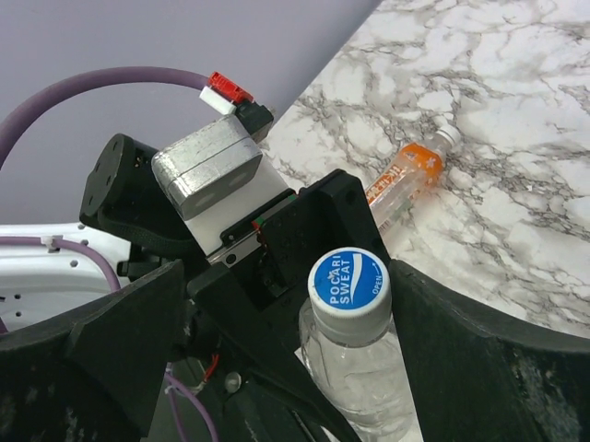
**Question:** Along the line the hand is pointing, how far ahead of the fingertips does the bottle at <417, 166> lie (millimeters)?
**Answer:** 277 millimeters

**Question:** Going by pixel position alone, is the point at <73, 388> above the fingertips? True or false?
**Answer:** False

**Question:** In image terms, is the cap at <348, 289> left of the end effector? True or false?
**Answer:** False

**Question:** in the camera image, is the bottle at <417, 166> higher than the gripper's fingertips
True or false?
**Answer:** True

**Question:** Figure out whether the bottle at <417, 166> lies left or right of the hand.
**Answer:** Right

